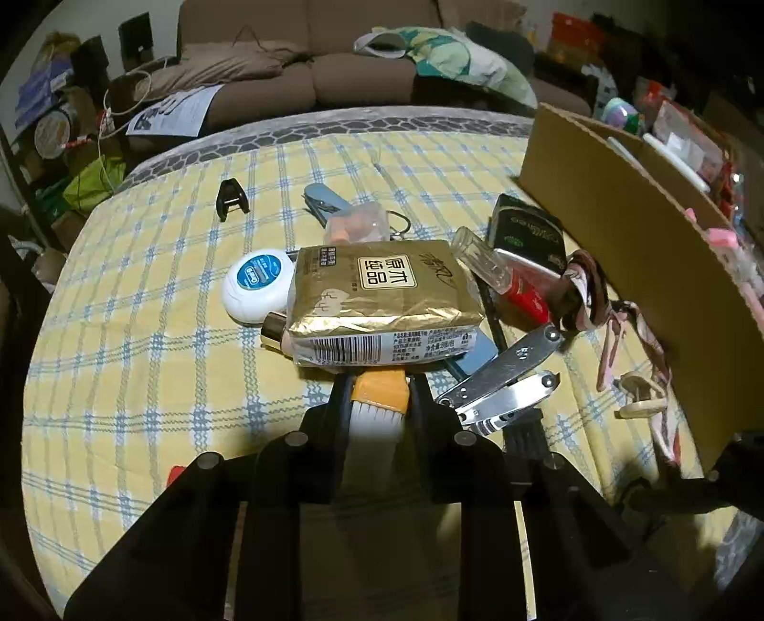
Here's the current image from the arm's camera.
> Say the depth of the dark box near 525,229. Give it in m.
About 0.159 m.
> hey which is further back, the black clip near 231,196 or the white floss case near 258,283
The black clip, it's more distant.
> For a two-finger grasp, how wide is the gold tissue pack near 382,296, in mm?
I'd say 74 mm.
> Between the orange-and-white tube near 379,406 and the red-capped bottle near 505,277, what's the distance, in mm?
Looks like 90 mm.
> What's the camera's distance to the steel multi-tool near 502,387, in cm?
That's 12.0 cm.
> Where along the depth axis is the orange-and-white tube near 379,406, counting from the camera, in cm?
Estimated at 10.5 cm.
